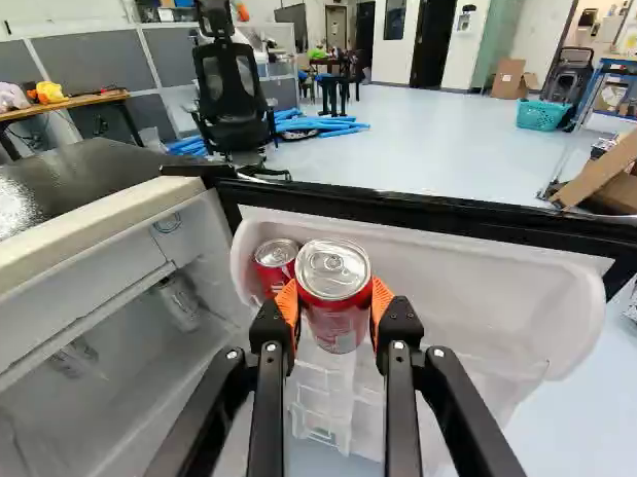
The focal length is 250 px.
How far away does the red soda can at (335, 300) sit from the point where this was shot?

About 0.167 m

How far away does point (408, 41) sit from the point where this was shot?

About 6.034 m

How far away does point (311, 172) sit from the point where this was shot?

About 2.389 m

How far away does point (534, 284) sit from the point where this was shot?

About 0.242 m

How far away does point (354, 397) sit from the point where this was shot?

About 0.437 m

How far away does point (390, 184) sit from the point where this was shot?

About 2.087 m

